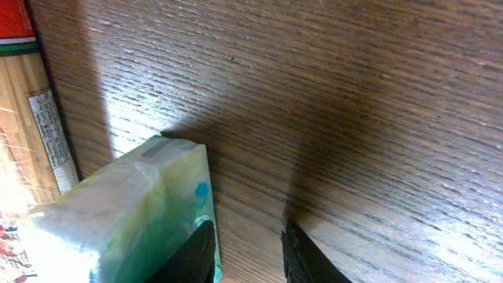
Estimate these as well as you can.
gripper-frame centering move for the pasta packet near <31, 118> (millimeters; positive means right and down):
-88, -37
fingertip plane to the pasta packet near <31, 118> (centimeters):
2.4
